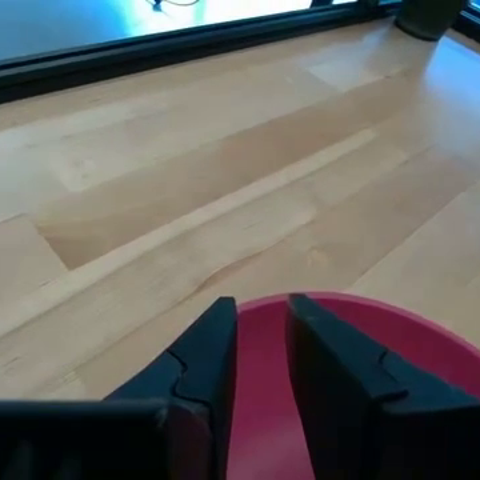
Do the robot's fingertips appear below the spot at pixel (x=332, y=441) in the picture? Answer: no
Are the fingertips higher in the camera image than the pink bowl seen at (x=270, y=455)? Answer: yes
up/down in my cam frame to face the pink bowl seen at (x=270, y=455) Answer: down
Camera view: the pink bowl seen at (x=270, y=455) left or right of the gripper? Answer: right
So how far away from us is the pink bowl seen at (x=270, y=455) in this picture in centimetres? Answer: 16.6
